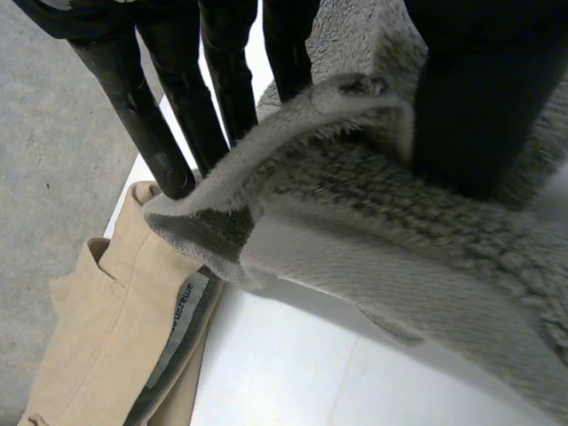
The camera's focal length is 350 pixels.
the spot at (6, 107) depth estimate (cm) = 48
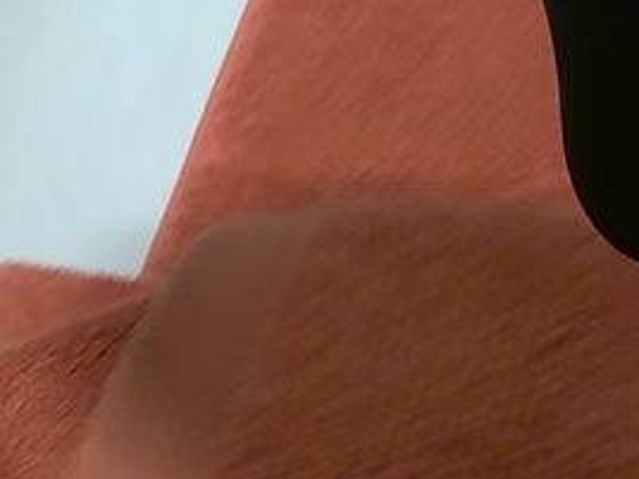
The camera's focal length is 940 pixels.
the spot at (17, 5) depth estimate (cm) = 49
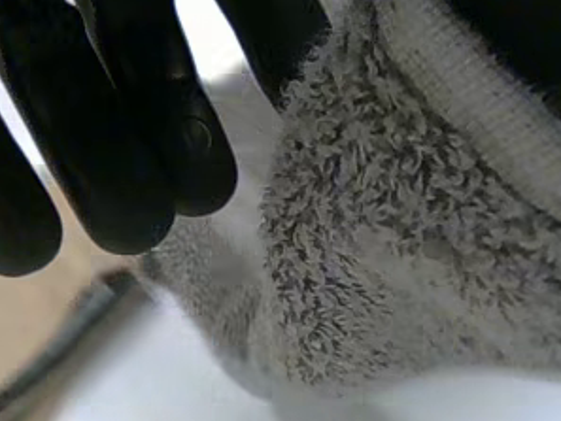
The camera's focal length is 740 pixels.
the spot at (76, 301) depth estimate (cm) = 31
